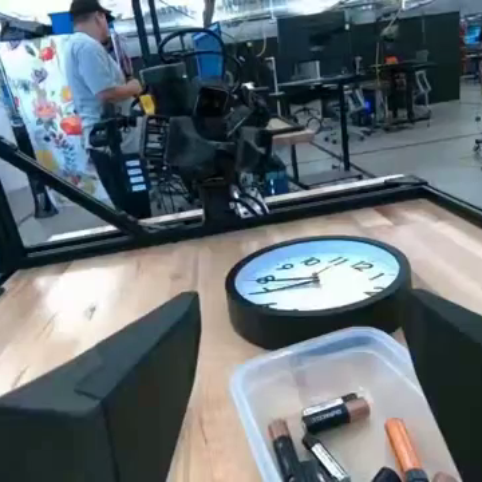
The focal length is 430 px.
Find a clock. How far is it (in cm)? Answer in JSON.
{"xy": [317, 285], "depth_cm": 45.5}
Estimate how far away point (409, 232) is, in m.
0.610
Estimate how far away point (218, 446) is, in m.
0.306
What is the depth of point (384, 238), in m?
0.602
